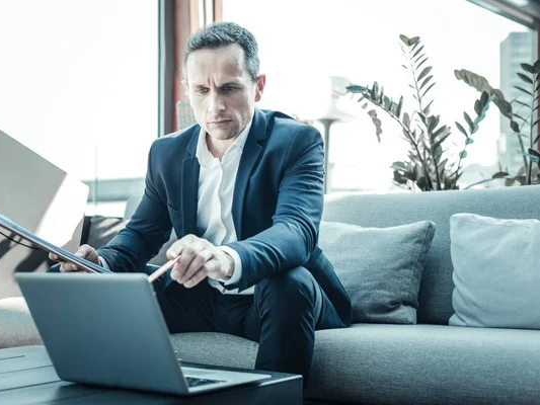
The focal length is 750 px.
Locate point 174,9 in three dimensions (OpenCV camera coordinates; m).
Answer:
(-0.56, -1.14, 4.41)

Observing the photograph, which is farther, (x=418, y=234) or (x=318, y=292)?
(x=418, y=234)

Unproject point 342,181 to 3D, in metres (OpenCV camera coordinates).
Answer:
(0.46, -0.13, 4.66)

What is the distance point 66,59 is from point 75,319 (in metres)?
3.08

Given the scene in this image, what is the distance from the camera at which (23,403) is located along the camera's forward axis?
918 millimetres

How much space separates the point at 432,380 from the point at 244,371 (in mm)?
598

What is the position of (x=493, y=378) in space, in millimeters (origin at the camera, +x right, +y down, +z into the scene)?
(451, 354, 1503)

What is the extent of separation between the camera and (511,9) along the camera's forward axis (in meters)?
6.47

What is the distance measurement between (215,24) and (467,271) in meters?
0.93

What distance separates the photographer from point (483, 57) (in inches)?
242

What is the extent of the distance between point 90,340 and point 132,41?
3401 mm

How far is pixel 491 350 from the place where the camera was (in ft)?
5.04

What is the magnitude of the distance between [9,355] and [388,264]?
1.14 meters

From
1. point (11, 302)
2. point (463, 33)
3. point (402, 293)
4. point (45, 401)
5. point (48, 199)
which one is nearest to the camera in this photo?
point (45, 401)

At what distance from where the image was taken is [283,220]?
163 cm

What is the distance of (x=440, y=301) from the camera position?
2.17 metres

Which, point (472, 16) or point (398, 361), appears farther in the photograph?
point (472, 16)

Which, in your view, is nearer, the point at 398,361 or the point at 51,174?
the point at 398,361

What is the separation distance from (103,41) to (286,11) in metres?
1.17

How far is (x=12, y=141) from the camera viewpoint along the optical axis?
3092mm

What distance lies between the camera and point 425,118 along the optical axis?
8.91 feet

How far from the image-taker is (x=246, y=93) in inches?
70.7

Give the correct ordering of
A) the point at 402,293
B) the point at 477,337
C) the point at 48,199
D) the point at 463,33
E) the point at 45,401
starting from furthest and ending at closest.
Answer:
the point at 463,33 > the point at 48,199 > the point at 402,293 > the point at 477,337 > the point at 45,401
